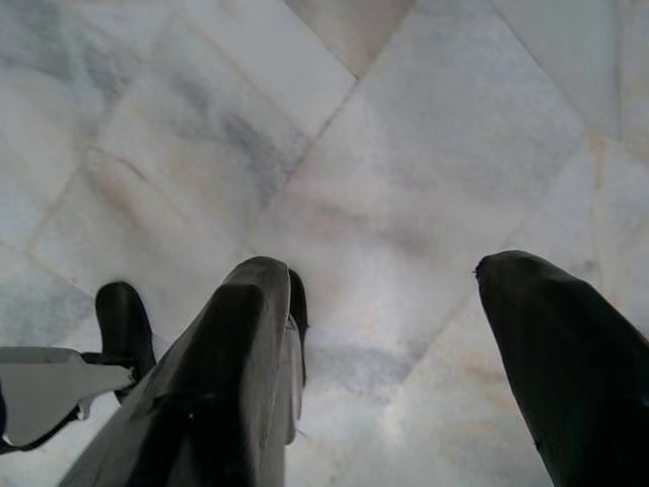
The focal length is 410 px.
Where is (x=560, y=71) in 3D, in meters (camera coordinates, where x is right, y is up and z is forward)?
(0.355, 0.245, 0.616)

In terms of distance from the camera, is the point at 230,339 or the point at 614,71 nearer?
the point at 230,339

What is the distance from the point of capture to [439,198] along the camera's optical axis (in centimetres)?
62.6

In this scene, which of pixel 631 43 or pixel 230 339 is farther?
pixel 631 43

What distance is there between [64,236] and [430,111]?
0.602 meters

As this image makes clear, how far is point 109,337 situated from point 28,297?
16.7 cm

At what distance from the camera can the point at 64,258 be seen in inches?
25.36

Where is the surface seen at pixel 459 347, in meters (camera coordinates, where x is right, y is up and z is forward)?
(0.210, -0.177, 0.636)

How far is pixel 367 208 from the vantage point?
628 millimetres

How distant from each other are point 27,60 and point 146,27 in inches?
7.54

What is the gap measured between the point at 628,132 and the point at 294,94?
510 mm

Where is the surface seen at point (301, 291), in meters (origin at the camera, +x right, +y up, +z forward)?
(-0.036, -0.088, 0.626)

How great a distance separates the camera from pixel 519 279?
0.276ft

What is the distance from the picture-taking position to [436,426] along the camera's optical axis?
0.644 metres

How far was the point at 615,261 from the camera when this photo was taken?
62.8 centimetres

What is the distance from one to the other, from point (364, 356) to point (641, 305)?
0.436m

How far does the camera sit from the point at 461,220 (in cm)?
62.7

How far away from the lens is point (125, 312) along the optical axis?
2.019 ft

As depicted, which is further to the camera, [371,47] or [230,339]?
[371,47]

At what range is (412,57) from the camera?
0.617 m

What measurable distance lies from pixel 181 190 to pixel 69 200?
0.178 metres
